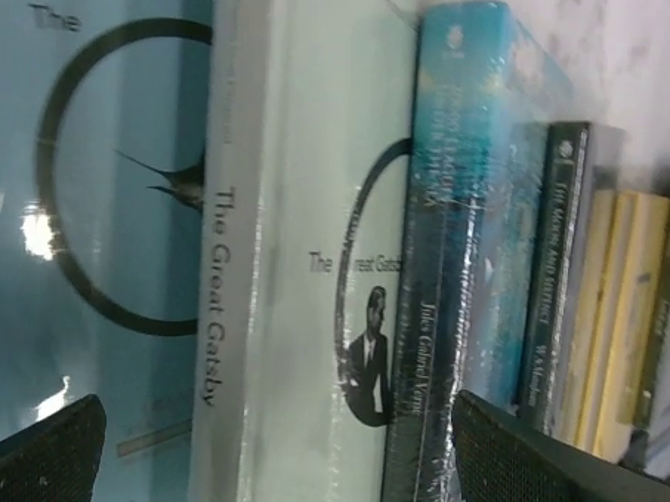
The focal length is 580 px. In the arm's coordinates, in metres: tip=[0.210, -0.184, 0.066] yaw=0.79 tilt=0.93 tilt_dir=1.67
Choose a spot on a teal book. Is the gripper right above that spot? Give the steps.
Teal book: pixel (56, 86)
Spot straight below the gripper: (264, 398)
Offset right in the image ≈ -0.034 m
Offset up in the image ≈ 0.079 m
Image right, in the arm's axes = (cos(yaw), sin(yaw)) = (cos(0.79), sin(0.79)) = (0.704, 0.710)
Image up, in the arm's axes = (-sin(yaw), cos(yaw)) = (-0.710, 0.704)
Move = offset right × image right + offset up × image up = -0.034 × (0.704, 0.710) + 0.079 × (-0.710, 0.704) = (-0.080, 0.031) m
Goal = tip + move = (0.210, -0.184) + (-0.080, 0.031) = (0.130, -0.153) m
Length of the move = √((-0.080)² + 0.031²) = 0.086 m
Lined up (within 0.02 m)? 0.086 ≥ 0.02, so no
